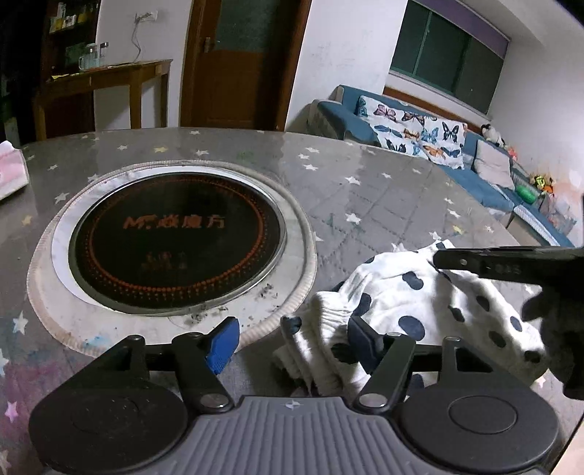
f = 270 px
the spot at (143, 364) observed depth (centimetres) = 7.1
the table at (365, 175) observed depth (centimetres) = 44.6
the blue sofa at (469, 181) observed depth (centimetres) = 185.1
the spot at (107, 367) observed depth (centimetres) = 6.5
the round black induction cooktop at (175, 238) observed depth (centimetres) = 24.7
